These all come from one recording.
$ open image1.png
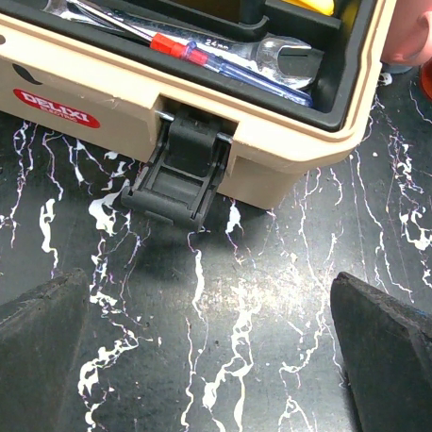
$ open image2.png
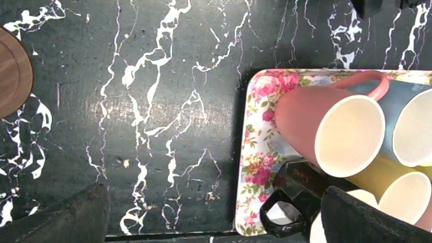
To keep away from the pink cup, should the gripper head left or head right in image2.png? left
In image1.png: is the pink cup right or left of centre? right
